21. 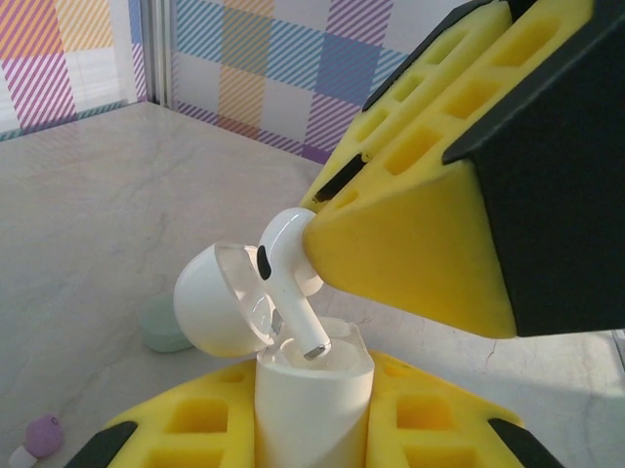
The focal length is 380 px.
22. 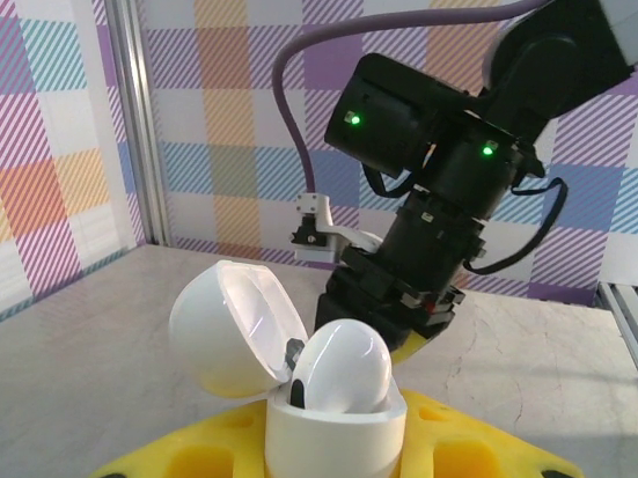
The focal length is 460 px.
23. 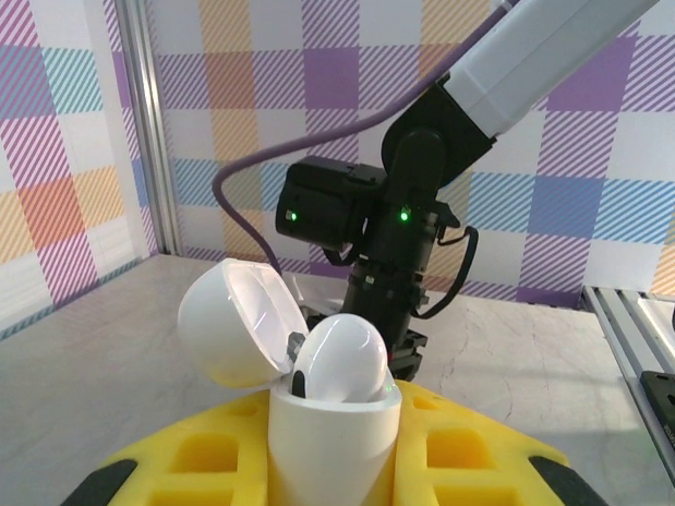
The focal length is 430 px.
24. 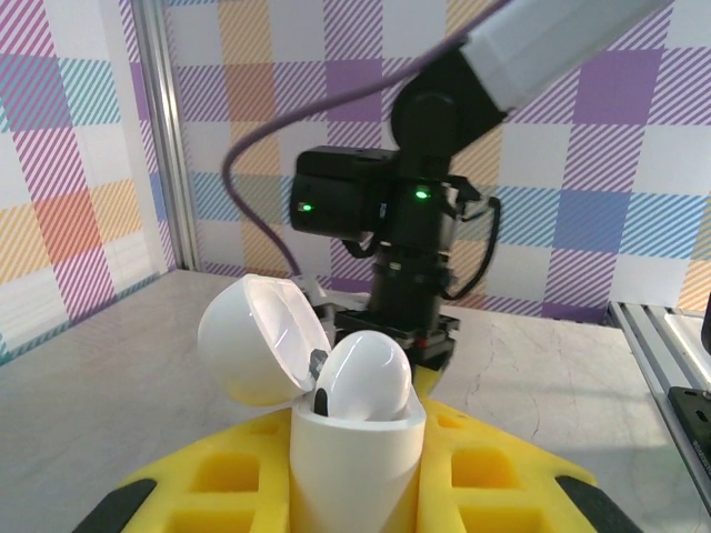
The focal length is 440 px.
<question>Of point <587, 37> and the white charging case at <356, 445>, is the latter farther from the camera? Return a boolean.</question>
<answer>False</answer>
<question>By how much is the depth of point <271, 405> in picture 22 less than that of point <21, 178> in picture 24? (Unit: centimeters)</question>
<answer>48.5 cm</answer>
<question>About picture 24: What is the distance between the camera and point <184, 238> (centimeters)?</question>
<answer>82.2 cm</answer>
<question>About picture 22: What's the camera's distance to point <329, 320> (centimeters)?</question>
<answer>29.7 cm</answer>
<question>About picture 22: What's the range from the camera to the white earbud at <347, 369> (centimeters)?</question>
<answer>6.7 cm</answer>
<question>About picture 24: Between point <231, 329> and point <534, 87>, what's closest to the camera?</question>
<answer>Point <231, 329></answer>
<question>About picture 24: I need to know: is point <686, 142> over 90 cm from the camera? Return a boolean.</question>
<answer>False</answer>
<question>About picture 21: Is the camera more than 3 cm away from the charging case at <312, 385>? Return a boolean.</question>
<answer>True</answer>
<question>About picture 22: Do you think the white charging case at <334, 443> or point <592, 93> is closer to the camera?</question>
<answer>The white charging case at <334, 443></answer>
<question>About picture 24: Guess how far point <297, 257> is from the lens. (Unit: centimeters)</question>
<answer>79.0 cm</answer>
